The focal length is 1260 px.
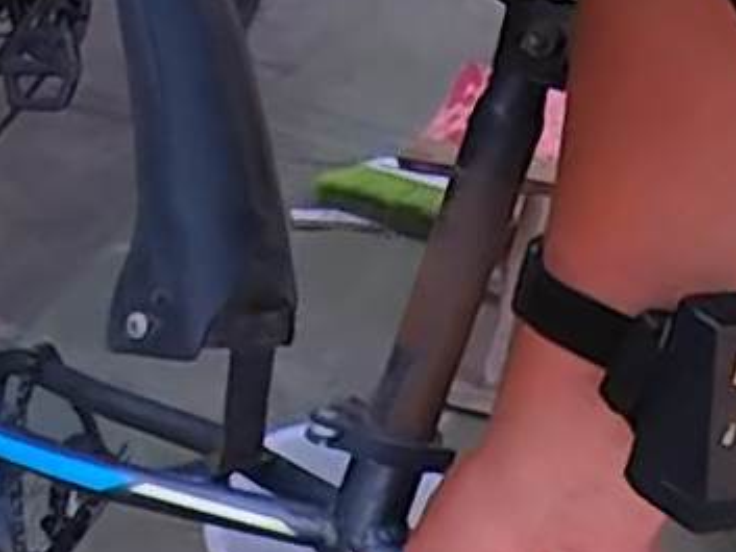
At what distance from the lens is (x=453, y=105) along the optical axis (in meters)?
1.322

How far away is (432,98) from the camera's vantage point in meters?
2.282

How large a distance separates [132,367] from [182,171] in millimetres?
896

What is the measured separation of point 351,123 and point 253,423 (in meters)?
1.606

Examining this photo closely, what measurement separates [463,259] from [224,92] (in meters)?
0.150

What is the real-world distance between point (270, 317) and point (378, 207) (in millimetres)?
1035

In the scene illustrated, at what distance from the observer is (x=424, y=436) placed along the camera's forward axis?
0.528 m

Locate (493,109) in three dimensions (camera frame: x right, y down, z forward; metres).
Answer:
(0.048, -0.064, 0.492)

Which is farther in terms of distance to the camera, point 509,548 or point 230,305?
point 230,305

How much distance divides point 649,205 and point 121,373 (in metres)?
1.112

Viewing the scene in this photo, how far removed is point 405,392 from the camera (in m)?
0.517

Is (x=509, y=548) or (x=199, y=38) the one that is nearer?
(x=509, y=548)

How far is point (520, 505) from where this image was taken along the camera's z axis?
1.471 feet

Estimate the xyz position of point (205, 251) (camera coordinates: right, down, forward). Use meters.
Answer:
(-0.074, -0.011, 0.567)

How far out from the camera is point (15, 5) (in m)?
1.381

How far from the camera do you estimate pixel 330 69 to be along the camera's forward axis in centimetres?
218.7

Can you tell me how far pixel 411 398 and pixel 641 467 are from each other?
13.9 centimetres

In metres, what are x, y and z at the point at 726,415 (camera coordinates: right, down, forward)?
(0.101, 0.040, 0.369)

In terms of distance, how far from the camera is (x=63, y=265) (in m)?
1.563

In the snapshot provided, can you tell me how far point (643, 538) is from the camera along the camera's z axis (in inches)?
17.89
